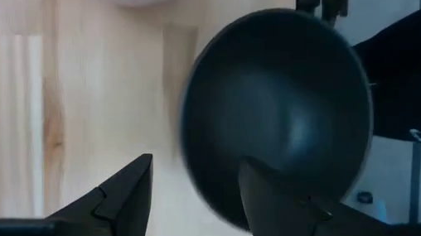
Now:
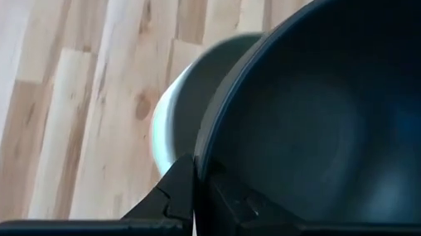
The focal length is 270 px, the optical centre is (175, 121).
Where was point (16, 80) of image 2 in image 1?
out of view
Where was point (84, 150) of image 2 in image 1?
out of view
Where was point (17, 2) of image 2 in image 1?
out of view
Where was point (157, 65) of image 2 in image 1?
out of view
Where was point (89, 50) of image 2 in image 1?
out of view
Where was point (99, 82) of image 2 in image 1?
out of view
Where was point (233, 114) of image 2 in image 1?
moved
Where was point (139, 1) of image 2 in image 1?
out of view
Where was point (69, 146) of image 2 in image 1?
out of view
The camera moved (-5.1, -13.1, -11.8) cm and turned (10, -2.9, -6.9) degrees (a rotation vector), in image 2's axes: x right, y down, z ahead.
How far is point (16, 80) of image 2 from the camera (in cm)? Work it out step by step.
In image 1: out of view, so can't triangulate
Depth ≈ 31.2 cm
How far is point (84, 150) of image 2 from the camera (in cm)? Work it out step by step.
In image 1: out of view, so can't triangulate
Depth ≈ 32.2 cm
